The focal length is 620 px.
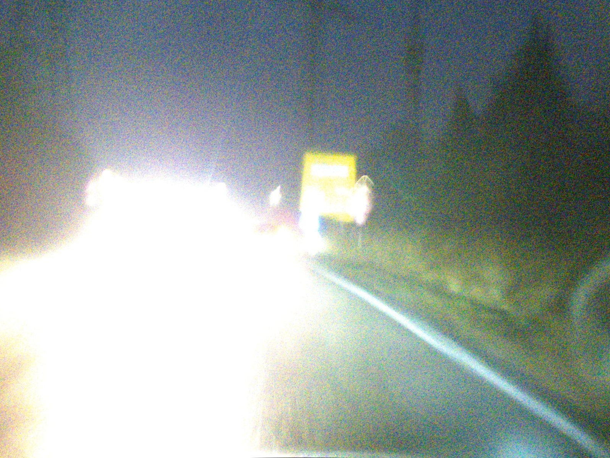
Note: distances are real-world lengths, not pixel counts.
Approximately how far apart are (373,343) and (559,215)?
464 inches

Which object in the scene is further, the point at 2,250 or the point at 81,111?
the point at 81,111

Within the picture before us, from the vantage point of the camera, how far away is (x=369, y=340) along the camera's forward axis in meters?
8.14

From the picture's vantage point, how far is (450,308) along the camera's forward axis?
11448 millimetres

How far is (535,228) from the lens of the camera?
18915 mm

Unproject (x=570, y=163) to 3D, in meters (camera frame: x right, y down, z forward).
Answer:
(6.92, -1.63, 16.13)

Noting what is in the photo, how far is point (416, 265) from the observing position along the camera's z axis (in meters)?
22.5

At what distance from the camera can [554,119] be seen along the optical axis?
18.3 metres

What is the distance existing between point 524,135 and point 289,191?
22503 mm

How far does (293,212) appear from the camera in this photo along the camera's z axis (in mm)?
40795

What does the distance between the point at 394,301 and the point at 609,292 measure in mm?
4071

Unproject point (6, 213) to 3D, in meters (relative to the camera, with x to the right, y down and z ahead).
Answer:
(-12.88, -0.63, 26.44)

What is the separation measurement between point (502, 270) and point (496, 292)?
190 cm

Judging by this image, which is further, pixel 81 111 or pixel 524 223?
pixel 81 111

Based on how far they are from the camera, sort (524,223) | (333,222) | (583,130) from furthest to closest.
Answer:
1. (333,222)
2. (524,223)
3. (583,130)

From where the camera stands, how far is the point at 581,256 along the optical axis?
1425 cm

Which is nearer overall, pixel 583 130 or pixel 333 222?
pixel 583 130

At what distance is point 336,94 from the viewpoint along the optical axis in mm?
40272

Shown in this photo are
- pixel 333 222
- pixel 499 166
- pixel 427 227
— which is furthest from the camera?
pixel 333 222

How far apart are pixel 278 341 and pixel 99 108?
963 inches

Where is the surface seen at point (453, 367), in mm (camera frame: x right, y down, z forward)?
(1605, 1421, 6658)

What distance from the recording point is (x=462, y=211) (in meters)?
23.8

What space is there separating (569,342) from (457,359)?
234 centimetres
